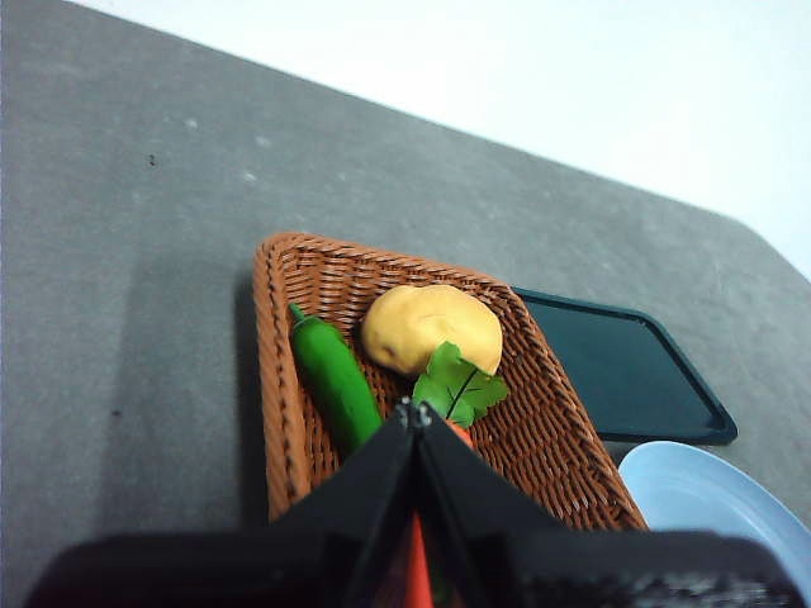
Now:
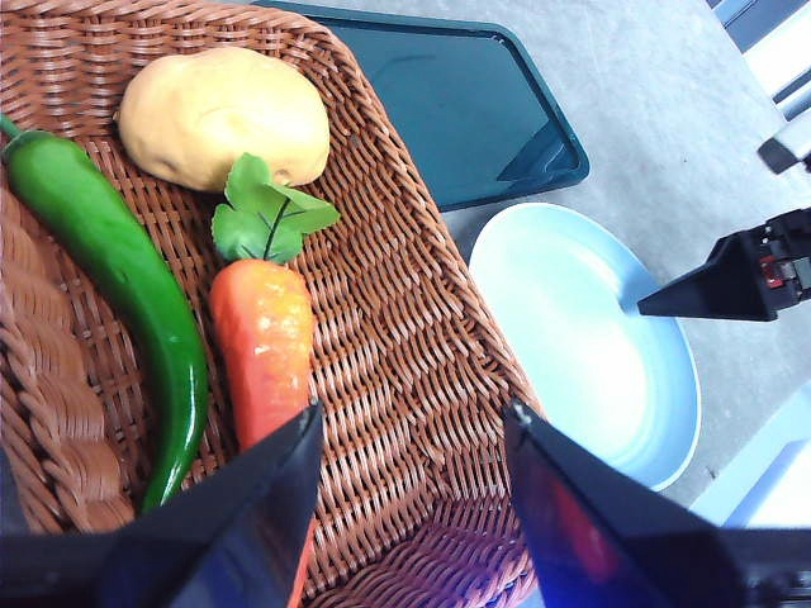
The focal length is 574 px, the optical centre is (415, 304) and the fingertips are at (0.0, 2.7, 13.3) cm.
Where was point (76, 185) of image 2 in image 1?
[334, 349]
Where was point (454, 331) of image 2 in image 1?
[600, 516]
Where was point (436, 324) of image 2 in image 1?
[583, 511]
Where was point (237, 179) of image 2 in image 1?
[437, 357]
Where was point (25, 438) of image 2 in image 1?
[283, 479]
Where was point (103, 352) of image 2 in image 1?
[319, 470]
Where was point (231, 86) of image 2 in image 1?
[442, 304]
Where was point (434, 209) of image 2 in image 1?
[583, 413]
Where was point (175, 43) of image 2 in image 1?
[406, 282]
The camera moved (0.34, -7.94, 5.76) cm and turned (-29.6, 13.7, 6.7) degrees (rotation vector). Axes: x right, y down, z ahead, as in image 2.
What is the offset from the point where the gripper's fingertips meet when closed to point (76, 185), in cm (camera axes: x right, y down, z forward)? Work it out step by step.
Same point in image 1: (334, 349)
Lens distortion: small
With the camera's turn undone = (334, 349) rotated by (29.6, -13.7, -6.7) degrees = (155, 47)
Parallax in y = 47 − 185 = -138 px
Pixels from centre = 47 − 304 = -257 px
Depth = (focal length × move down − pixels from centre × move ahead) ÷ parallax = (574 × (-7.94) − (-257) × 5.76) ÷ (-138) = (-4557.56 − (-1480.32)) ÷ (-138) = -3077.24 ÷ (-138) = 22.3 cm
Right of the camera ≈ -13.0 cm
Down from the camera ≈ -4.6 cm
From the fingertips = (right, down, depth) − fingertips = (-13.0, -4.6, 22.3) − (0.0, 2.7, 13.3) = (-13.0, -7.3, 9.0) cm
Between the fingers? no
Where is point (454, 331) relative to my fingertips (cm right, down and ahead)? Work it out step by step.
Same point in image 1: (600, 516)
Lens distortion: small
With the camera's turn undone = (600, 516) rotated by (29.6, -13.7, -6.7) degrees = (454, 193)
Parallax in y = 193 − 331 = -138 px
Pixels from centre = 193 − 304 = -111 px
Depth = (focal length × move down − pixels from centre × move ahead) ÷ parallax = (574 × (-7.94) − (-111) × 5.76) ÷ (-138) = (-4557.56 − (-639.36)) ÷ (-138) = -3918.2 ÷ (-138) = 28.4 cm
Right of the camera = (x − centre x) × depth ÷ focal length = (454 − 415) × 28.4 ÷ 574 = 1.9 cm
Down from the camera = (y − centre y) × depth ÷ focal length = (331 − 304) × 28.4 ÷ 574 = 1.3 cm
From the fingertips = (right, down, depth) − fingertips = (1.9, 1.3, 28.4) − (0.0, 2.7, 13.3) = (1.9, -1.4, 15.1) cm
Between the fingers? no
